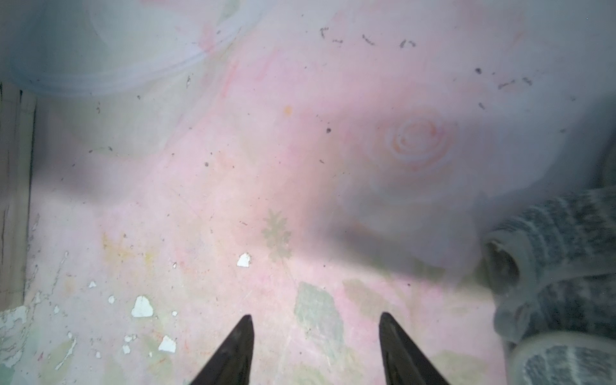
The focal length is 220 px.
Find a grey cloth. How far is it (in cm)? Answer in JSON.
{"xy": [550, 249], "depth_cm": 11.3}
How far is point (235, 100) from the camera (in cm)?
16.2
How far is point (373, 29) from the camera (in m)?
0.143
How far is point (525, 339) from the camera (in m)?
0.125
